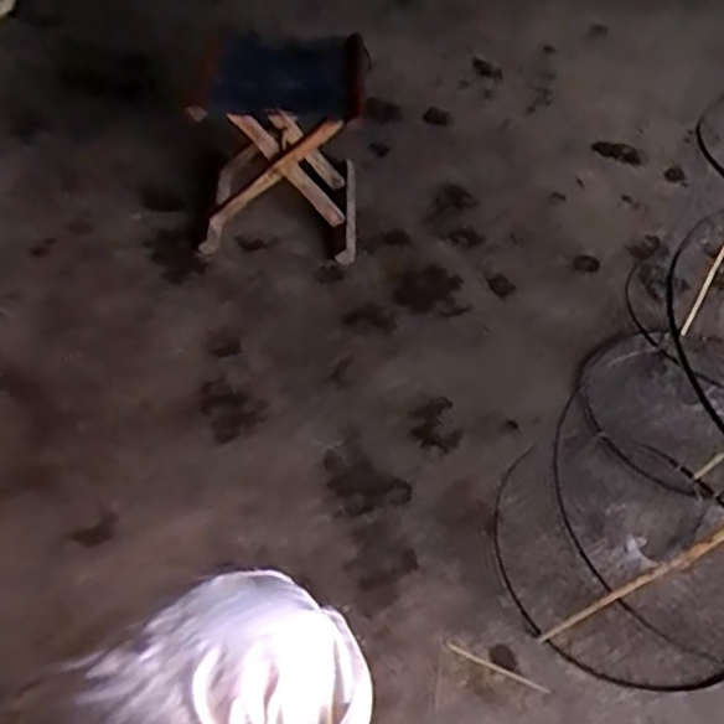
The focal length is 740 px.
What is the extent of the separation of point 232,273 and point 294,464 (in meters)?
0.408

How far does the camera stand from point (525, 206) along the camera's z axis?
1452 mm

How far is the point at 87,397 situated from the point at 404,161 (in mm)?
823

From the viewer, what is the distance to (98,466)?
3.121 feet

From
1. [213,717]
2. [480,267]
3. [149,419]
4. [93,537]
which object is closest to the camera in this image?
[213,717]

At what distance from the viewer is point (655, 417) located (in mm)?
1037

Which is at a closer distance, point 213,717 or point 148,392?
point 213,717

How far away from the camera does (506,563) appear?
89.2cm

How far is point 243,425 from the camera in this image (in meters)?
1.002

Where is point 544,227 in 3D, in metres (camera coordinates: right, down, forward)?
(0.348, -0.256, 1.407)

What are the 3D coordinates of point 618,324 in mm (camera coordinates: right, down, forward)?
(421, -62, 1215)

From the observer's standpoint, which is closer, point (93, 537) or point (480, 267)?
point (93, 537)

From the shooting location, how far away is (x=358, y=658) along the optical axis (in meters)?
0.459

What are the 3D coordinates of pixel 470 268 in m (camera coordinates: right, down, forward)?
(0.192, -0.166, 1.308)

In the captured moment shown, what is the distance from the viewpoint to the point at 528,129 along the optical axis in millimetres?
1680

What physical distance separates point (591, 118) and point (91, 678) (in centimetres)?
173.7

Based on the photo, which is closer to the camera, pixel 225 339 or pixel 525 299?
pixel 225 339

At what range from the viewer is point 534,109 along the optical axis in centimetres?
177.9

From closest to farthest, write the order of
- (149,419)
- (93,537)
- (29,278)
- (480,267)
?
(93,537) → (149,419) → (29,278) → (480,267)

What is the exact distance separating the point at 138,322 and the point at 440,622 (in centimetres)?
61.4

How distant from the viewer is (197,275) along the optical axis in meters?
1.228

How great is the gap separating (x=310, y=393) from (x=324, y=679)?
0.689 metres

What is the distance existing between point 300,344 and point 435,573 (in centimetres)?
41.0
